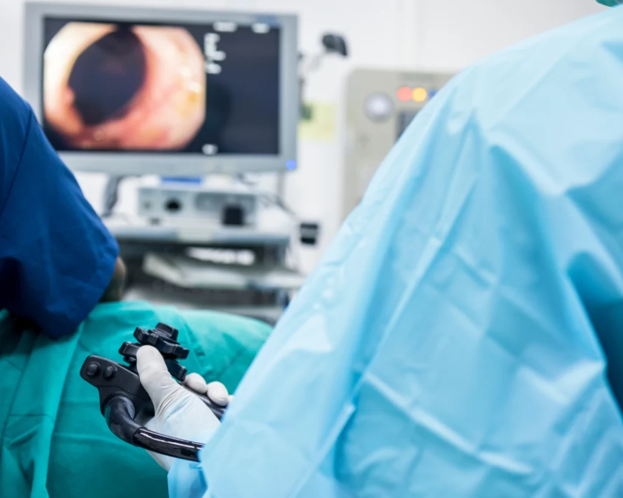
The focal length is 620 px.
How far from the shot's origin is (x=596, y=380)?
1.16ft

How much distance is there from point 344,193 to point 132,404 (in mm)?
1994

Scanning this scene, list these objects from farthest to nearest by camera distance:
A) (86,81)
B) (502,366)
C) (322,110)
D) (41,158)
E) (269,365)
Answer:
1. (322,110)
2. (86,81)
3. (41,158)
4. (269,365)
5. (502,366)

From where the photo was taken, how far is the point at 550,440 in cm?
36

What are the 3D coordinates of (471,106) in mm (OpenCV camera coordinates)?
(105, -94, 406)

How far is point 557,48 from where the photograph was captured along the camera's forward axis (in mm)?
406

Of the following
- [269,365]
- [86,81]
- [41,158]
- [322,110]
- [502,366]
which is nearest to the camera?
[502,366]

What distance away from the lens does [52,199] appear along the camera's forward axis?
72 centimetres

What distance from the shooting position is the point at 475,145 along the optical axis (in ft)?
1.29

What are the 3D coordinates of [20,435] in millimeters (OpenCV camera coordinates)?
(-319, 204, 677)

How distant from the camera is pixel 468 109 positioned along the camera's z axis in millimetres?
407

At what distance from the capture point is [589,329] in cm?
36

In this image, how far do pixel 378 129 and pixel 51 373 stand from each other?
2013 millimetres

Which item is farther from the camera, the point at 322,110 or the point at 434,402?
the point at 322,110

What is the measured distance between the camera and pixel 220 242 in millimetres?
1646

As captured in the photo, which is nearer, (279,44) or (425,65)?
(279,44)

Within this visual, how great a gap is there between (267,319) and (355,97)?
127 centimetres

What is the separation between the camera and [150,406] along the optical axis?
0.65 m

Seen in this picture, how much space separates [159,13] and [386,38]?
1574 mm

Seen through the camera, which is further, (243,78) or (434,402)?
(243,78)

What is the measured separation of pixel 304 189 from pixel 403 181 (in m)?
2.53

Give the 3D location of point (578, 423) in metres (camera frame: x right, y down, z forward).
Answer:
(0.15, 0.10, 0.36)

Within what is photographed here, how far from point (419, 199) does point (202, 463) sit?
0.24 meters
